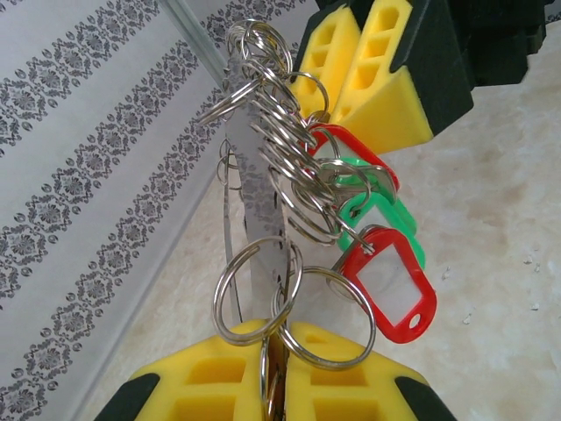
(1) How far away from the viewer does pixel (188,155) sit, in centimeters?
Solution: 78.1 cm from the camera.
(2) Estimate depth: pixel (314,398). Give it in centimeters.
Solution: Its depth is about 5.8 cm.
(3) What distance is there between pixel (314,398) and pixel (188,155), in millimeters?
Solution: Estimated: 767 mm.
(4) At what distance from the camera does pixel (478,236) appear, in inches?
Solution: Somewhere near 14.3 in.
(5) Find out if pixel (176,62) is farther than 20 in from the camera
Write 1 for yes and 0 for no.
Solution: 1
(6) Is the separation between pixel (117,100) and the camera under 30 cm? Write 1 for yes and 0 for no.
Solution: 0
